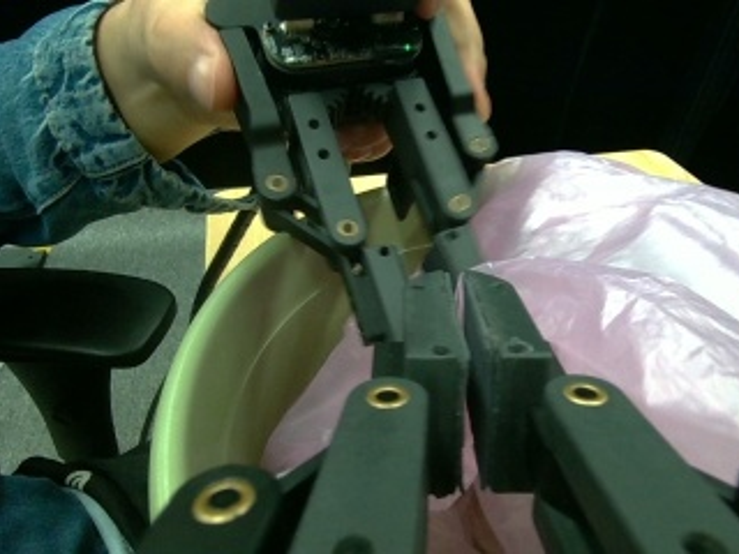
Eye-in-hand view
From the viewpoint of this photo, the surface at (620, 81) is 1.4 metres away.
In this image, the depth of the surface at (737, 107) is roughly 1.4 metres.
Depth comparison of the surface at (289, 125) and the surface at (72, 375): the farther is the surface at (72, 375).
